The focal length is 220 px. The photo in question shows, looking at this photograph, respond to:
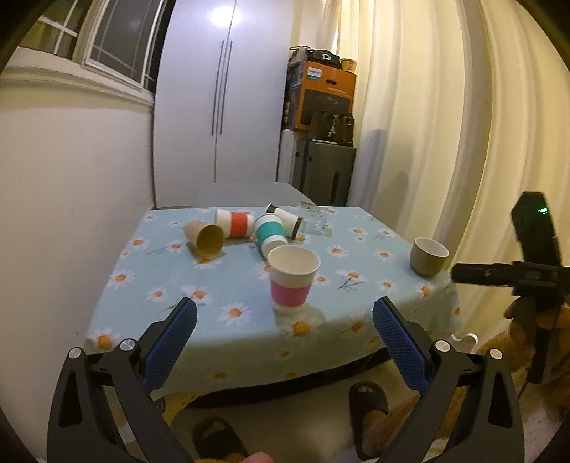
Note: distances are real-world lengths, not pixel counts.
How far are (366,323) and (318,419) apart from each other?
40.0cm

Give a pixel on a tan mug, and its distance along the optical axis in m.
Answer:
[427, 256], 0.428 m

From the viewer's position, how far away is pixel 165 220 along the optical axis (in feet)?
1.88

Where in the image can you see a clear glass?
[317, 223]

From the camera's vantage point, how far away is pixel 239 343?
0.28 meters

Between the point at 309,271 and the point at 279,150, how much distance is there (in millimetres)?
1604

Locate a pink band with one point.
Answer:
[290, 294]

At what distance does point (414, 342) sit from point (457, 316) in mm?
585

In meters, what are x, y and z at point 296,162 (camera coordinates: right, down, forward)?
(0.077, -0.539, 1.515)

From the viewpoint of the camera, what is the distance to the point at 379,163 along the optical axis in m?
1.16

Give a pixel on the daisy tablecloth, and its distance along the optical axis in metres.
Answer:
(171, 271), 0.385 metres

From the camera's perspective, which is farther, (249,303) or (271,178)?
(271,178)

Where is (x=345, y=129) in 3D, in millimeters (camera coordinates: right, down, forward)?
(402, -732, 1310)

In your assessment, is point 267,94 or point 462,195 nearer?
point 462,195

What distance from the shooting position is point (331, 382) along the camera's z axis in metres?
0.59

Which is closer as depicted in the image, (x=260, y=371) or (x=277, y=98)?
(x=260, y=371)

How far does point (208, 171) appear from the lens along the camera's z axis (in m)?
1.60

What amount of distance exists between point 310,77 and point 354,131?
0.50m

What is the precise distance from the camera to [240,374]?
31.1 centimetres

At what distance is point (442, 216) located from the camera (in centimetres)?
81.2

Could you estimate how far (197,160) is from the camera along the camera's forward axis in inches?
60.27
